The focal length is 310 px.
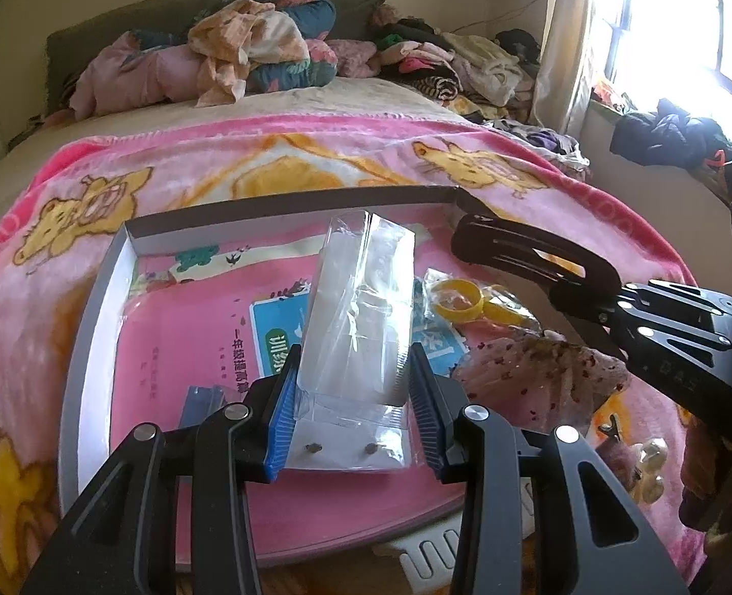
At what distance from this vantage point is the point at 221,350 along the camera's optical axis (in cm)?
16.7

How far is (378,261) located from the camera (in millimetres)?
127

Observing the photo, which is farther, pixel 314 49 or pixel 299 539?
pixel 314 49

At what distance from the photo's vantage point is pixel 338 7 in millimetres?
1211

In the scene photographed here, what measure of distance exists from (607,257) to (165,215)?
0.46m

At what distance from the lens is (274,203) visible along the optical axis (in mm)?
231

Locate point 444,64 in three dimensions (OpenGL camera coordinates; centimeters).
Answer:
(39.9, 112.8, -119.1)

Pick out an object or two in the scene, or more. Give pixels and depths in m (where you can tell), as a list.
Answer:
- book (192, 341): 0.167 m
- clear packet (360, 310)
- box (96, 310): 0.134 m

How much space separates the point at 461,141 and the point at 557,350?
50.7cm

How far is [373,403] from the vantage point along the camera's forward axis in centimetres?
10.2

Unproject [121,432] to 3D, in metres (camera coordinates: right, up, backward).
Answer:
(-0.129, -0.075, -0.117)

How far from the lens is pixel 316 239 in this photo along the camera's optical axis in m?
0.25

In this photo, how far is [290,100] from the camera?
0.72m

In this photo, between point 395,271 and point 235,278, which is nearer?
point 395,271

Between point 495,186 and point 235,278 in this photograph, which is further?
point 495,186

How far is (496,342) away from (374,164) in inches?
12.53

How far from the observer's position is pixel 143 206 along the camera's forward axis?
0.26 m

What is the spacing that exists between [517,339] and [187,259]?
23.3cm
